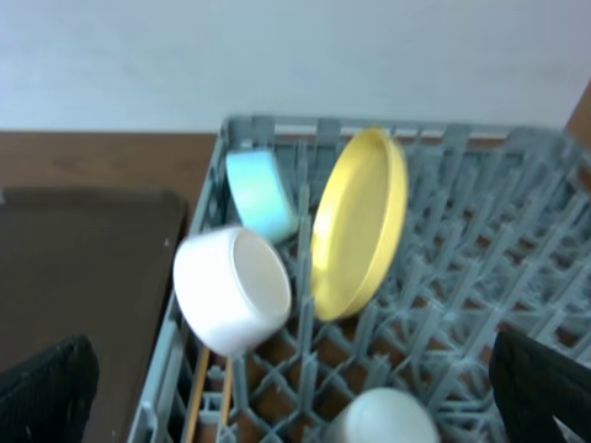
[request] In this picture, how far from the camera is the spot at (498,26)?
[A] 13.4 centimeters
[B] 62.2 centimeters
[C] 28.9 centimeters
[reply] B
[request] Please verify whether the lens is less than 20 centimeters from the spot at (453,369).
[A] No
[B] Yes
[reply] A
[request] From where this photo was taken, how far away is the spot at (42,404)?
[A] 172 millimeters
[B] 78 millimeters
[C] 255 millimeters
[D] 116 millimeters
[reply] B
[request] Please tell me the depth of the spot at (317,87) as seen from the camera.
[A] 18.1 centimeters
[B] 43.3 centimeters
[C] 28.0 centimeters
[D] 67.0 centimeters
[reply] D
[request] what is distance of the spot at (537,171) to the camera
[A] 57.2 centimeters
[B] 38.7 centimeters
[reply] A
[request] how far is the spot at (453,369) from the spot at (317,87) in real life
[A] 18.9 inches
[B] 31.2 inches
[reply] A
